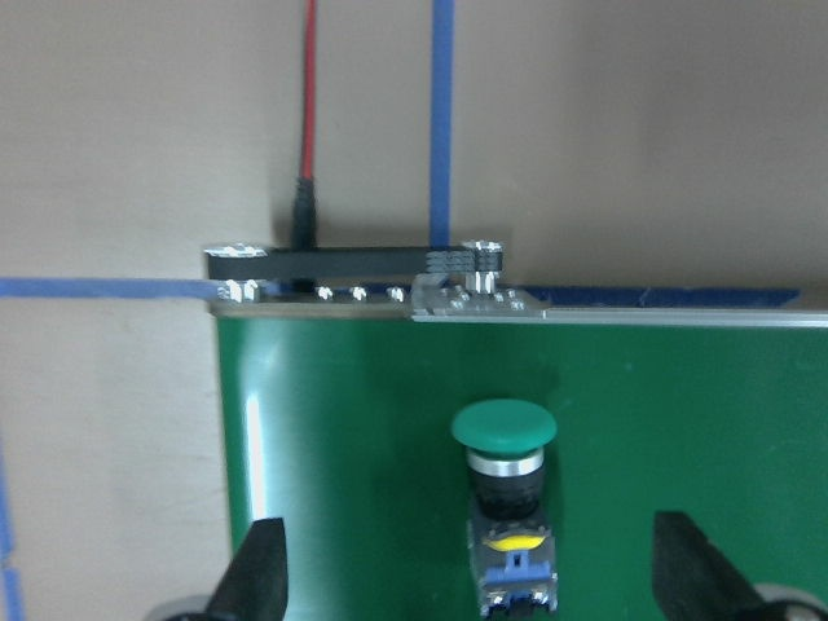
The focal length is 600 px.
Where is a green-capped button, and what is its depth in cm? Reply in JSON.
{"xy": [505, 427], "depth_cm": 24.3}
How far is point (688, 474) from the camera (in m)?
0.252
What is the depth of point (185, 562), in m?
0.342
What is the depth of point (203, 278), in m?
0.309
